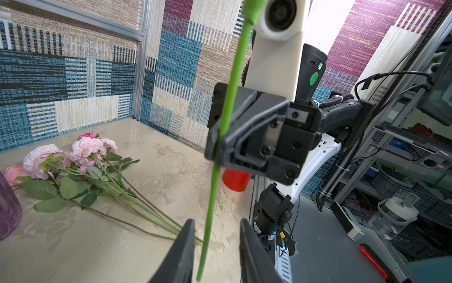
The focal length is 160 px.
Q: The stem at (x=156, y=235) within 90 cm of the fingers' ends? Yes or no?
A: yes
